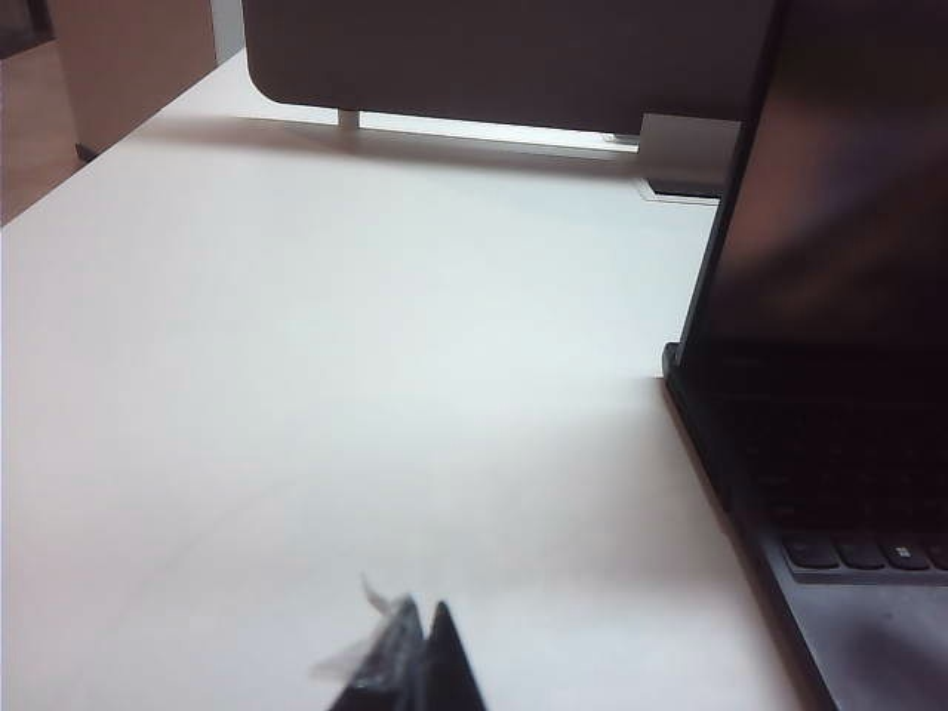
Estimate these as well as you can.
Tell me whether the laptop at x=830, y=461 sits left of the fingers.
nope
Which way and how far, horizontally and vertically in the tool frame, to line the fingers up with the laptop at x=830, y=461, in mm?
168 millimeters right / 116 millimeters down
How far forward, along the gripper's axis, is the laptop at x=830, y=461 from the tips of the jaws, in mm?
189 millimeters
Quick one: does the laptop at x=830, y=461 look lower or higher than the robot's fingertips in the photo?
higher
